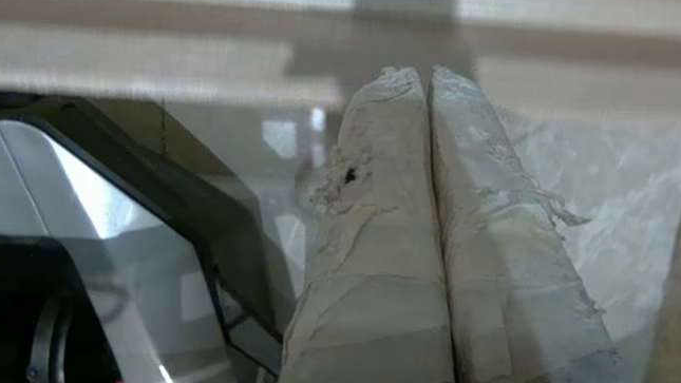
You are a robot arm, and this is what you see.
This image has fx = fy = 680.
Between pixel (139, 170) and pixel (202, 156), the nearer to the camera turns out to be pixel (139, 170).
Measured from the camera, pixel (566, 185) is 0.712 meters away.
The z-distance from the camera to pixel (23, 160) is 0.484 meters.
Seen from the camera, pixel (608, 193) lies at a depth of 0.711 meters.
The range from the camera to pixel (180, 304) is 0.542 meters.
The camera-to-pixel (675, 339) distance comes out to 0.732 meters.
